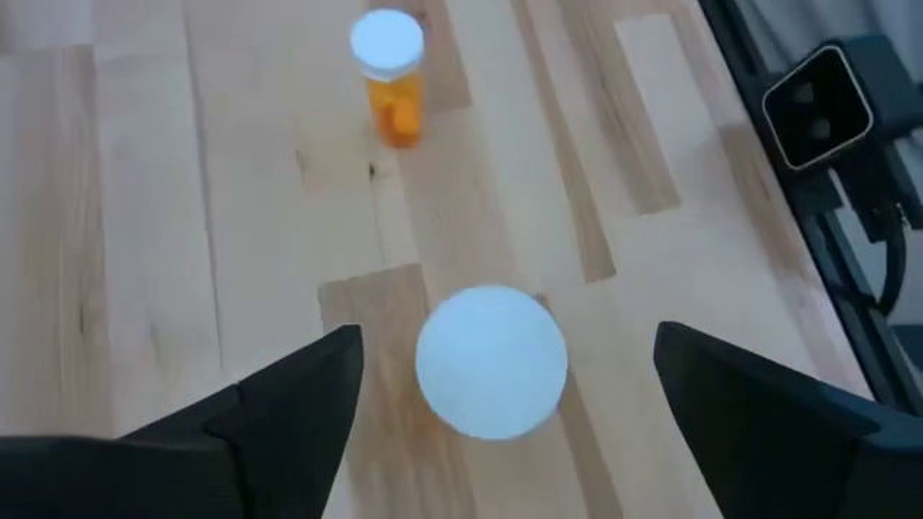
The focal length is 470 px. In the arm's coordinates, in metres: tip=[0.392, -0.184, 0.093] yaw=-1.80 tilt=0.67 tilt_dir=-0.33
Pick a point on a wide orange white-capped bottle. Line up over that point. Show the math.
Wide orange white-capped bottle: pixel (491, 362)
Spot straight below the gripper: (493, 360)
Gap right in the image ≈ 0.000 m
Gap up in the image ≈ -0.001 m
Image right, in the arm's axes = (cos(yaw), sin(yaw)) = (cos(-1.80), sin(-1.80)) = (-0.227, -0.974)
Image up, in the arm's axes = (-sin(yaw), cos(yaw)) = (0.974, -0.227)
Move = gap right * image right + gap up * image up = 0.000 * (-0.227, -0.974) + (-0.001) * (0.974, -0.227) = (-0.001, 0.000) m
Target = tip + move = (0.392, -0.184) + (-0.001, 0.000) = (0.391, -0.184) m
Length of the move = sqrt((-0.001)^2 + 0.000^2) = 0.001 m
Lined up to begin with (within 0.02 m)? 0.001 < 0.02, so yes
